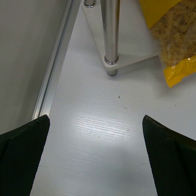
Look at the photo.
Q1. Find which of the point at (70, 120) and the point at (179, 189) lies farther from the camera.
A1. point at (70, 120)

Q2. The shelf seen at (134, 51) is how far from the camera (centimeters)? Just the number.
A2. 33.0

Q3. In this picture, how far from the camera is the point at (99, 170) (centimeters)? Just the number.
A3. 34.0

